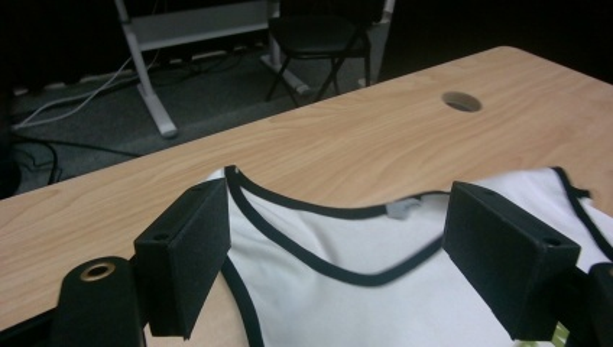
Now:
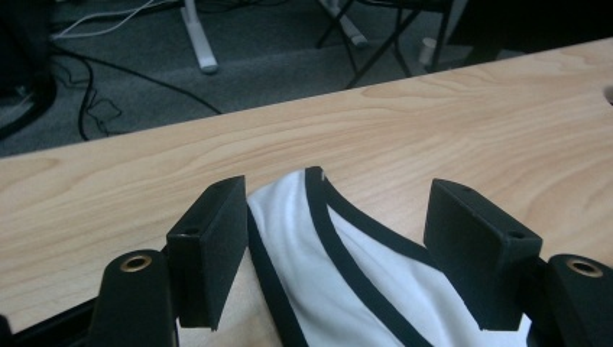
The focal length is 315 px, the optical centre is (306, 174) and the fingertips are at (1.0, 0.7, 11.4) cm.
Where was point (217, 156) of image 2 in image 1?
[169, 173]
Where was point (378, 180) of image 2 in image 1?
[279, 171]
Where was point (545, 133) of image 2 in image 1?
[398, 127]
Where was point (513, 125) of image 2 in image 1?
[376, 125]
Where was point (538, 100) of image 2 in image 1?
[395, 107]
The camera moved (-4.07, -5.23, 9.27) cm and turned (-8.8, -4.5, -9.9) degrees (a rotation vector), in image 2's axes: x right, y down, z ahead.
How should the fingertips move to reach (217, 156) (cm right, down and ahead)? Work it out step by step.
In image 1: (169, 173)
Lens distortion: small
Corrected for the turn = (169, 173) rotated by (8.8, 4.5, 9.9) degrees = (202, 104)
Parallax in y = 104 − 156 = -52 px
Pixels from centre = 104 − 174 = -70 px
Depth = (focal length × move down − pixels from centre × move ahead) ÷ parallax = (315 × (-5.23) − (-70) × 9.27) ÷ (-52) = (-1647.45 − (-648.9)) ÷ (-52) = -998.55 ÷ (-52) = 19.2 cm
Right of the camera = (x − centre x) × depth ÷ focal length = (217 − 306) × 19.2 ÷ 315 = -5.4 cm
Down from the camera = (y − centre y) × depth ÷ focal length = (156 − 174) × 19.2 ÷ 315 = -1.1 cm
Offset = (right, down, depth) − fingertips = (-5.4, -1.1, 19.2) − (1.0, 0.7, 11.4) = (-6.4, -1.8, 7.8) cm
Between the fingers? no
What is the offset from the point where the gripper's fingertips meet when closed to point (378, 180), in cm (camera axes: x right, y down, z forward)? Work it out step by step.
In image 1: (279, 171)
Lens distortion: small
Corrected for the turn = (279, 171) rotated by (8.8, 4.5, 9.9) degrees = (309, 120)
Parallax in x = 309 − 378 = -69 px
Pixels from centre = 309 − 306 = 3 px
Depth = (focal length × move right − pixels from centre × move ahead) ÷ parallax = (315 × (-4.07) − 3 × 9.27) ÷ (-69) = (-1282.05 − 27.81) ÷ (-69) = -1309.86 ÷ (-69) = 19.0 cm
Right of the camera = (x − centre x) × depth ÷ focal length = (378 − 306) × 19.0 ÷ 315 = 4.3 cm
Down from the camera = (y − centre y) × depth ÷ focal length = (180 − 174) × 19.0 ÷ 315 = 0.4 cm
Offset = (right, down, depth) − fingertips = (4.3, 0.4, 19.0) − (1.0, 0.7, 11.4) = (3.3, -0.3, 7.6) cm
Between the fingers? no
